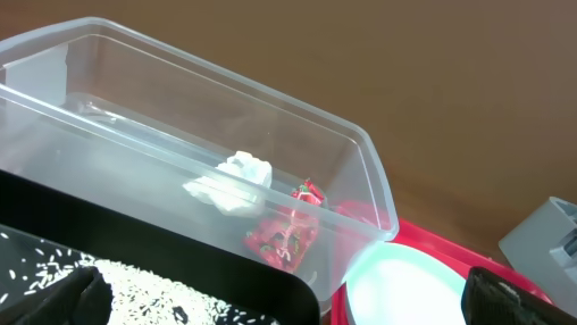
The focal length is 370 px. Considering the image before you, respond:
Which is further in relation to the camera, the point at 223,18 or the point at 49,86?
the point at 223,18

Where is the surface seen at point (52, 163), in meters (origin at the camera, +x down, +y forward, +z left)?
(0.000, 0.250, 0.161)

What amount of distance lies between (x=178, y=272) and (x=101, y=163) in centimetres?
9.7

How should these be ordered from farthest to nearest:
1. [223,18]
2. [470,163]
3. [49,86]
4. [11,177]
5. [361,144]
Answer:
[470,163] > [223,18] > [361,144] > [49,86] > [11,177]

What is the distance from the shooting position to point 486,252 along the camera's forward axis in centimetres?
52.6

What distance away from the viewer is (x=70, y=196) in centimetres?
25.3

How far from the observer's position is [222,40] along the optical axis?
559mm

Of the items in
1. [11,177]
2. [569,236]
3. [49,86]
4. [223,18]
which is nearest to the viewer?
[11,177]

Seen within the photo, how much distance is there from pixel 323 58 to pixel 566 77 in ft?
1.243

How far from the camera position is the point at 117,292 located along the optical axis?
0.834ft

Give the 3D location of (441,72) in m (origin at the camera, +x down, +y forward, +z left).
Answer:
(-0.140, 0.569, -0.237)

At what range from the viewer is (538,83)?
1.872ft

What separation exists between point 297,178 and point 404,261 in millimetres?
154

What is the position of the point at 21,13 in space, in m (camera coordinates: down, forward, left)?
(-0.223, 0.540, 0.400)

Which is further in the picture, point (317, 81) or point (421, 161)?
point (421, 161)

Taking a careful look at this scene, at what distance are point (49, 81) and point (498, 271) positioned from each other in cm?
54.5

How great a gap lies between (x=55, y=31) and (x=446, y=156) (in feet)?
1.927

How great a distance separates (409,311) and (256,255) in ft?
0.580

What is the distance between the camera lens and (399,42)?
549mm

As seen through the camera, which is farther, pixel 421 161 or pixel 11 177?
pixel 421 161

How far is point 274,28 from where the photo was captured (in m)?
0.547

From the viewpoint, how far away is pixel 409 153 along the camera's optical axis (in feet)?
2.102

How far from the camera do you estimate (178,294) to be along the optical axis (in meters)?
0.272
